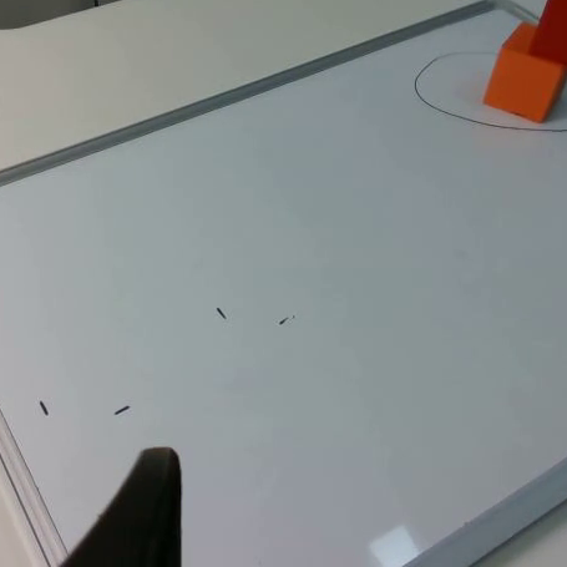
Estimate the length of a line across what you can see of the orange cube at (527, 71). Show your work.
Actual size ≈ 5.3 cm
Edge pixels: (498, 60), (564, 86)
Apparent size = √((564 - 498)² + (86 - 60)²) = 71 px
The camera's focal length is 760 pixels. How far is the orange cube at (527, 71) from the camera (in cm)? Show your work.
Distance = focal length × actual size / apparent size = 760 × 5.3 / 71 = 56.7 cm
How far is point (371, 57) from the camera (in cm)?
67.7
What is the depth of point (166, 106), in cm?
63.7
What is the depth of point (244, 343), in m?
0.469
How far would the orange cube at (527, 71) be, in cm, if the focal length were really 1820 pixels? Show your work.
Distance = focal length × actual size / apparent size = 1820 × 5.3 / 71 = 135.9 cm
